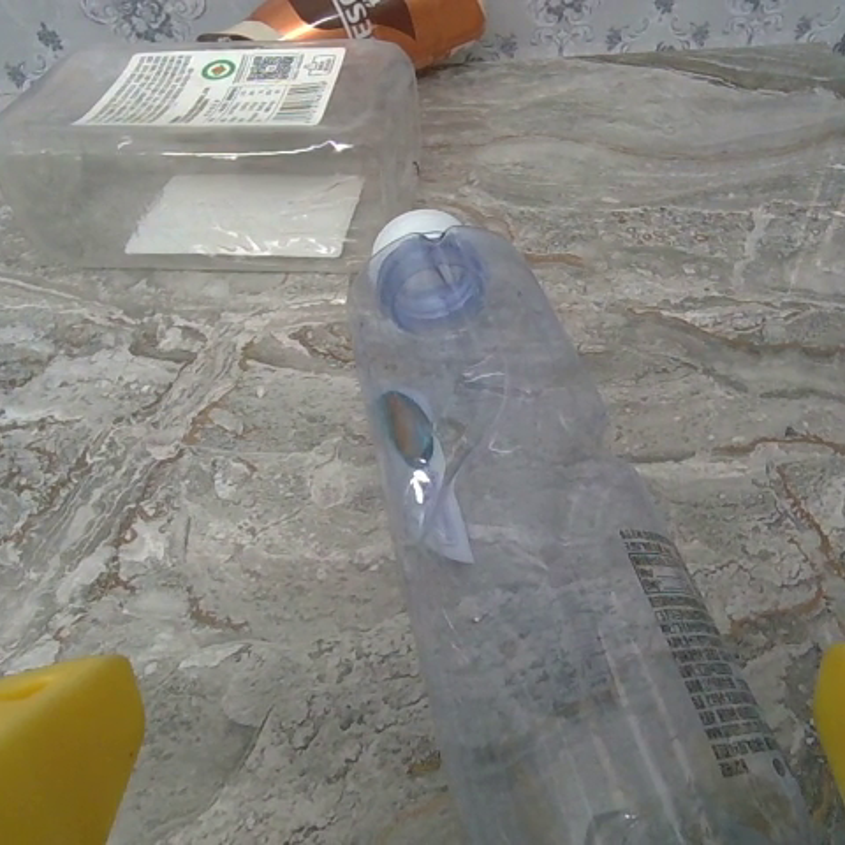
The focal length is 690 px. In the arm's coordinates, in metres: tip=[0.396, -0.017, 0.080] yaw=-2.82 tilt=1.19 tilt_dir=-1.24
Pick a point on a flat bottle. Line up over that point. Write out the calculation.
Flat bottle: pixel (205, 150)
Going straight down, the gripper lands at: (486, 809)
Offset right in the picture ~ -0.088 m
Offset up in the picture ~ 0.183 m
Picture right, in the arm's axes = (cos(yaw), sin(yaw)) = (cos(-2.82), sin(-2.82)) = (-0.949, -0.316)
Picture up, in the arm's axes = (-sin(yaw), cos(yaw)) = (0.316, -0.949)
Move = offset right * picture right + offset up * picture up = -0.088 * (-0.949, -0.316) + 0.183 * (0.316, -0.949) = (0.141, -0.146) m
Target = tip + move = (0.396, -0.017) + (0.141, -0.146) = (0.537, -0.163) m
Length of the move = sqrt(0.141**2 + (-0.146)**2) = 0.203 m
Lined up before moving (within 0.02 m)? 0.203 >= 0.02, so no
